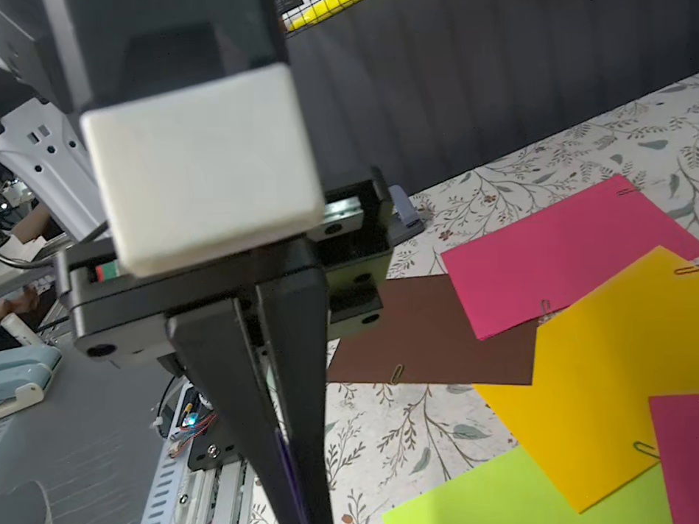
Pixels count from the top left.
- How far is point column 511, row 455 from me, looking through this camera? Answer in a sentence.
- As far as I can tell, point column 511, row 455 is 0.375 metres from the camera.
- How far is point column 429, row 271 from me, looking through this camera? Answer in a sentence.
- As far as I can tell, point column 429, row 271 is 0.585 metres from the camera.
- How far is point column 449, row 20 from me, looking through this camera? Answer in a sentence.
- As far as I can tell, point column 449, row 20 is 0.671 metres from the camera.
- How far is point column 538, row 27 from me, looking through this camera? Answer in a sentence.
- As far as I can tell, point column 538, row 27 is 0.679 metres from the camera.
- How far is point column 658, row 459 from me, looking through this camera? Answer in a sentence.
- As far as I can tell, point column 658, row 459 is 0.331 metres from the camera.
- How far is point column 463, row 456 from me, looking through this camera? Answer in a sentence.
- As far as I can tell, point column 463, row 456 is 0.389 metres from the camera.
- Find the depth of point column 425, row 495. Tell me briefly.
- Point column 425, row 495 sits 0.377 metres from the camera.
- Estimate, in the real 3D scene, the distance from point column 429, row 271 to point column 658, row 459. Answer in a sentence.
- The straight-line distance between point column 429, row 271 and point column 658, row 459 is 0.300 metres.
